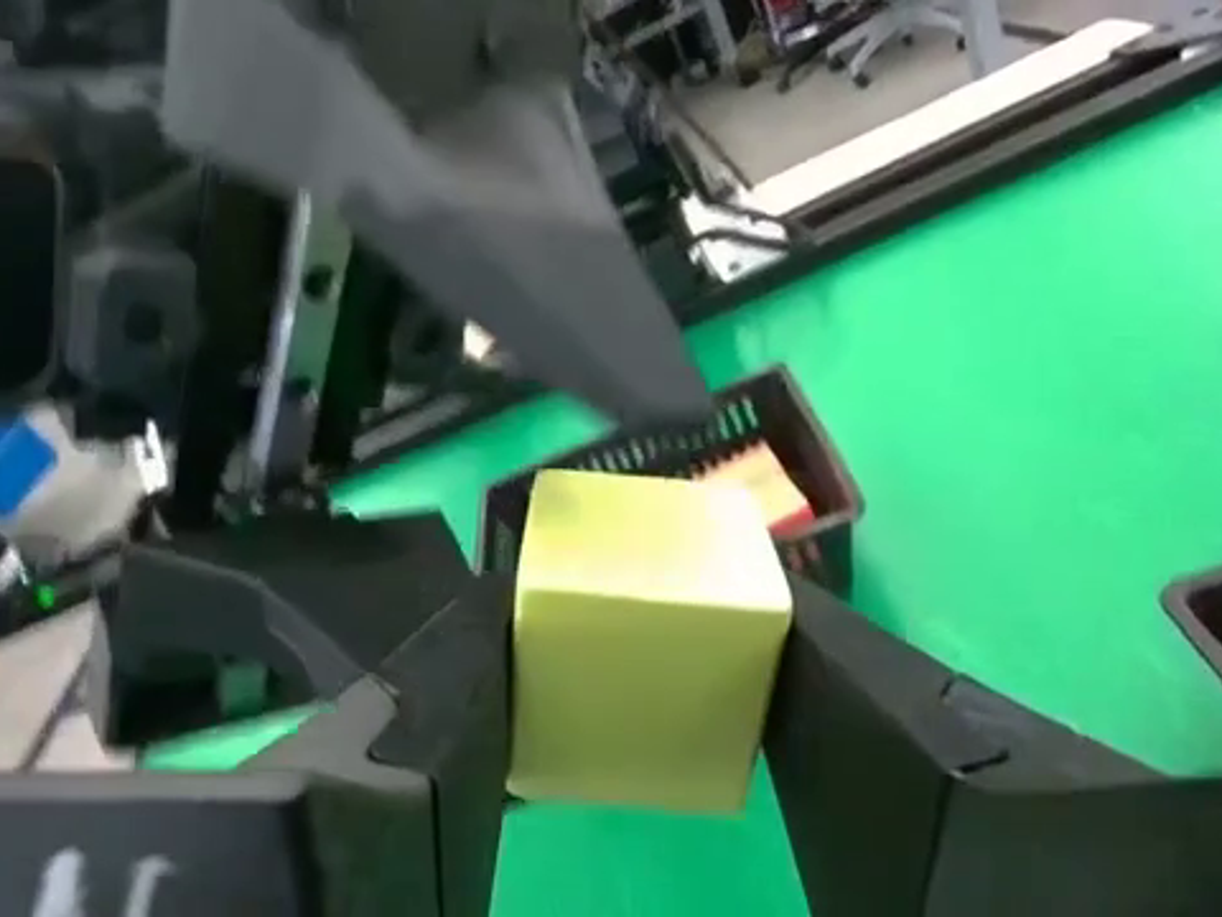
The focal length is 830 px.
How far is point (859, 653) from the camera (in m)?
0.079
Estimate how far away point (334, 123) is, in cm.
8.6
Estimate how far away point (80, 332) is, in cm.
12.2
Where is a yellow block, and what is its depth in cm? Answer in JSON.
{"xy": [653, 602], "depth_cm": 8.1}
